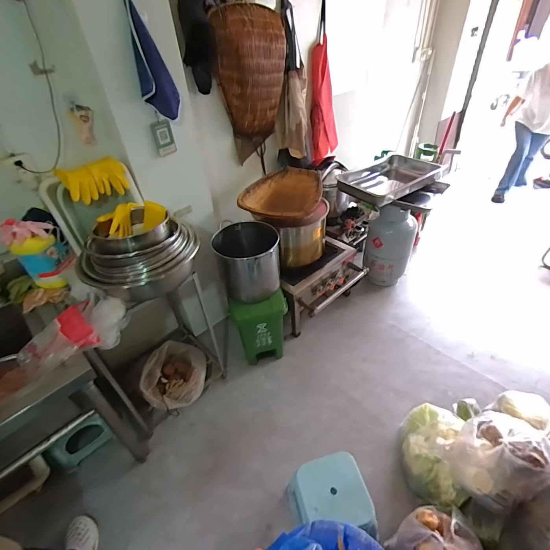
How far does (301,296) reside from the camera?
188.9 cm

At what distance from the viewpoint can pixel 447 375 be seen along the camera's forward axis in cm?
182.2

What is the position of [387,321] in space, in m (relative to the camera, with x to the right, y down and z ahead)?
(0.791, 0.327, 2.183)

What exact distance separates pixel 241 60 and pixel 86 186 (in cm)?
95.1

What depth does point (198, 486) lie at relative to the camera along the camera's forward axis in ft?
4.72

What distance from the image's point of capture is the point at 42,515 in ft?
4.47

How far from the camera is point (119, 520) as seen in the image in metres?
1.37

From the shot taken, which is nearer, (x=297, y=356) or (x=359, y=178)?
(x=297, y=356)

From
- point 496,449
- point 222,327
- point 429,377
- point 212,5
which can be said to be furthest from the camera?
point 222,327

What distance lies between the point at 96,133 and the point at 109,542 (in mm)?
1716

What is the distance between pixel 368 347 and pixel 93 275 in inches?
65.84

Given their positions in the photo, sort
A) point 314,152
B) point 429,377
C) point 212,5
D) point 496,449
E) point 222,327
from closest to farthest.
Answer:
point 496,449, point 212,5, point 429,377, point 222,327, point 314,152

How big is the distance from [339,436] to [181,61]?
6.166 feet

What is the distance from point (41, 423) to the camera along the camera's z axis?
37.93 inches

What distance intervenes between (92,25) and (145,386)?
5.005 feet

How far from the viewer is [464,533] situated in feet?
3.57

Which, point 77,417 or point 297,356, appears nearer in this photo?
point 77,417

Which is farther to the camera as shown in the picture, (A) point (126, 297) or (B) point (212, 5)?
(B) point (212, 5)

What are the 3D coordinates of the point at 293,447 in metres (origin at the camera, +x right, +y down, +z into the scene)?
(0.090, 0.849, 1.527)

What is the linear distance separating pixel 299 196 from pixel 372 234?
599mm

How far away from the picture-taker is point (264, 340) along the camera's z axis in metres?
1.77

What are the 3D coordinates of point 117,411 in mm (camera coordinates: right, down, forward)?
(-683, 589, 1344)

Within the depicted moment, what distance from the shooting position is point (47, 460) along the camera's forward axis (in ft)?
4.71
